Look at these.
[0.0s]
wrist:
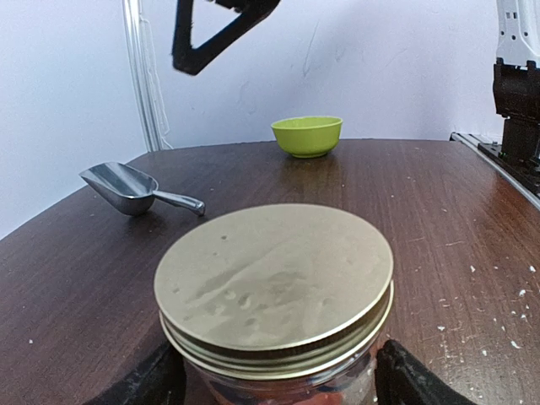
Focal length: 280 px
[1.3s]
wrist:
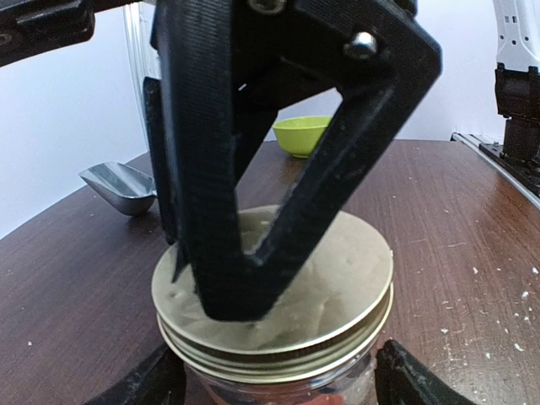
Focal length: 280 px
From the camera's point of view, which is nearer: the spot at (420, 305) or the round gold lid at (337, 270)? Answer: the round gold lid at (337, 270)
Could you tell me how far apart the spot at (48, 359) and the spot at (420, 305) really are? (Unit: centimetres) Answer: 23.4 centimetres
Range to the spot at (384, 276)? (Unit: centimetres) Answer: 7.2 centimetres
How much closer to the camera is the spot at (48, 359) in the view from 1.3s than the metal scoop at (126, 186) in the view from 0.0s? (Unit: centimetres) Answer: 19.1 centimetres
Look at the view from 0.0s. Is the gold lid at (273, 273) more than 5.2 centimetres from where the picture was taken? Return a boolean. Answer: true
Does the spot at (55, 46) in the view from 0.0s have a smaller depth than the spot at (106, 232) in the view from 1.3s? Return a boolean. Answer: false
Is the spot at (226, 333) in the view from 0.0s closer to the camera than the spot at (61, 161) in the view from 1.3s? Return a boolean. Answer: true
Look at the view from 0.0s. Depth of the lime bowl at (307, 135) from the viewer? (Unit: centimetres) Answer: 39.6 centimetres
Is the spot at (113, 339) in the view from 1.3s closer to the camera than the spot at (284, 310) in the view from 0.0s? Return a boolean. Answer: false
